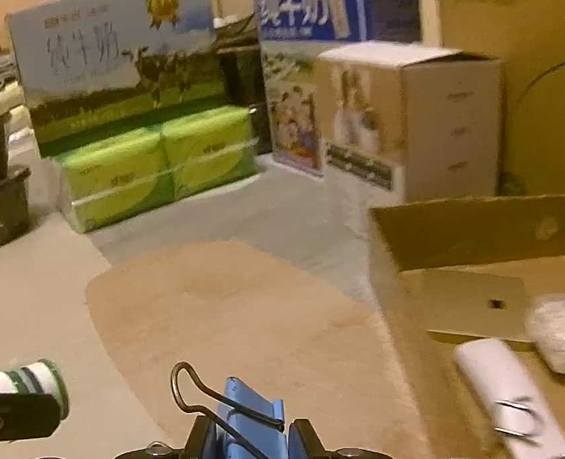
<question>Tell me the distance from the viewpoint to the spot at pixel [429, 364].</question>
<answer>Somewhere near 25.4 cm.</answer>
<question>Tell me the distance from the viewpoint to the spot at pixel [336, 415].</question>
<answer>Somewhere near 29.4 cm.</answer>
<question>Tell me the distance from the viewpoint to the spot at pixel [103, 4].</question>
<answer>Somewhere near 56.6 cm.</answer>
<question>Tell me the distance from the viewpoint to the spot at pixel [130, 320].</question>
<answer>Somewhere near 40.7 cm.</answer>
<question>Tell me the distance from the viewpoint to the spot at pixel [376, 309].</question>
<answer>Somewhere near 39.0 cm.</answer>
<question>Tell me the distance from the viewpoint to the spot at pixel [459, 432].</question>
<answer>Somewhere near 20.7 cm.</answer>
